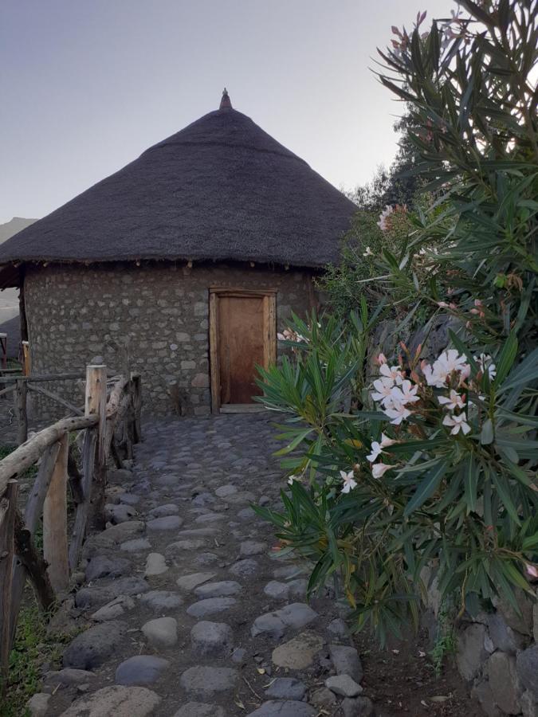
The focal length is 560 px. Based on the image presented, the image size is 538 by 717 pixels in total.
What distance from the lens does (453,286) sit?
202 cm

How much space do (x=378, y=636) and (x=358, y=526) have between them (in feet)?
1.44

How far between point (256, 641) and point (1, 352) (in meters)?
17.1

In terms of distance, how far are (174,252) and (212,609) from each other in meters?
6.24

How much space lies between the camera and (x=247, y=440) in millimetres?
6902

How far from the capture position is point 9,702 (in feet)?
7.09

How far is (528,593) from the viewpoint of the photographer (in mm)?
1550

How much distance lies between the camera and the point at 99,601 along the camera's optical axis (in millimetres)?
3045

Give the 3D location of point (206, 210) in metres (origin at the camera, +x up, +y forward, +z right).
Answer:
(2.48, 9.39, -1.06)

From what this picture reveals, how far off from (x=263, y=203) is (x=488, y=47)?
871 centimetres

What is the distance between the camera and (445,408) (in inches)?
52.1

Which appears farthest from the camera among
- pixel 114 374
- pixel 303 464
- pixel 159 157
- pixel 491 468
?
pixel 159 157

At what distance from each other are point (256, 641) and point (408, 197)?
439 inches

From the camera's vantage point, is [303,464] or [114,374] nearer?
[303,464]

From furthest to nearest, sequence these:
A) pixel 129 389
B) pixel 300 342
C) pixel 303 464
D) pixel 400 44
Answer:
pixel 129 389 > pixel 300 342 > pixel 303 464 > pixel 400 44

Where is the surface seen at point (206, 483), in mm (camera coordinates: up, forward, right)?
(-1145, 5109, -574)

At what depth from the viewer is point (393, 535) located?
1.93 metres

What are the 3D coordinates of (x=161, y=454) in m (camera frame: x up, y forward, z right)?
(-1.09, 6.34, -1.22)

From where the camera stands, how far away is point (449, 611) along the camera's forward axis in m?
2.26

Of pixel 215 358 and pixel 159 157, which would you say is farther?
pixel 159 157

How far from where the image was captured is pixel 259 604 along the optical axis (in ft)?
9.79

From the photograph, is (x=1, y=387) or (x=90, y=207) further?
(x=1, y=387)

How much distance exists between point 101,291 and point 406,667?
7.74 metres
